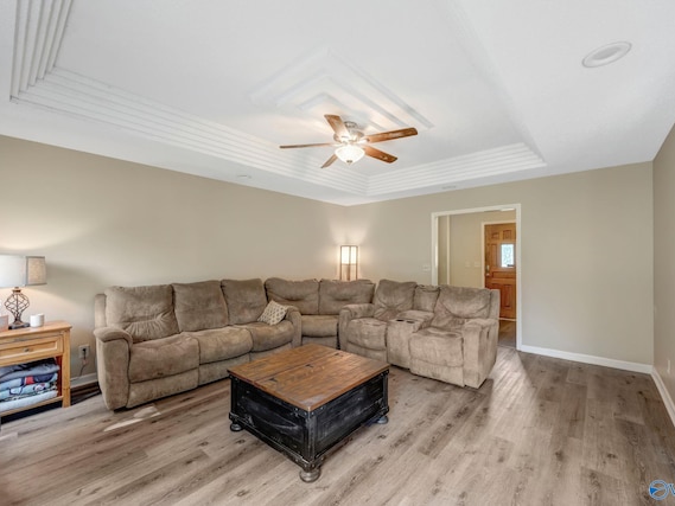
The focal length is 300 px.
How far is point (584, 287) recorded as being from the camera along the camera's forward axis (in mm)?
3871

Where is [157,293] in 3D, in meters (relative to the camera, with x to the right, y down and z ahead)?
(-2.02, 0.45, 3.43)

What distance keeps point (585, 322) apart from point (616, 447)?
7.02 ft

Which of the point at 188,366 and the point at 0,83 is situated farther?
the point at 188,366

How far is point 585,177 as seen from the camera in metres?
3.88

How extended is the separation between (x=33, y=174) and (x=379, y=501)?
408cm

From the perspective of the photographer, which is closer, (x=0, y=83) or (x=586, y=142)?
(x=0, y=83)

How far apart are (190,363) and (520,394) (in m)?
3.28

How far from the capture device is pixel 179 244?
13.1ft

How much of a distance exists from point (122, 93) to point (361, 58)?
2.07m

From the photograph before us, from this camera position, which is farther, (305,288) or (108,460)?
(305,288)

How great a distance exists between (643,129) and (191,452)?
14.9 feet

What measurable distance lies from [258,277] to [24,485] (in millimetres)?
3212

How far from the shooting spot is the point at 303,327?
4.22m

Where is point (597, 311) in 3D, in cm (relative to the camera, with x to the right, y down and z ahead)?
(328, 73, 378)

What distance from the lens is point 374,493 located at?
175cm

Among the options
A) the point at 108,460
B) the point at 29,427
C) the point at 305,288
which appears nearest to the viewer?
the point at 108,460

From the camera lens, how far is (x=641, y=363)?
3499 mm

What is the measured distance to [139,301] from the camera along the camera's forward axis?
327 cm

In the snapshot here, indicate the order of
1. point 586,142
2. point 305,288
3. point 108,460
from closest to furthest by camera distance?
point 108,460 < point 586,142 < point 305,288

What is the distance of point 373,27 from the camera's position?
72.7 inches

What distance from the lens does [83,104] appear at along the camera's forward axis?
2488 millimetres

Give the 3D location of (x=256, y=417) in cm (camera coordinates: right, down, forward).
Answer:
(-59, 122, 225)
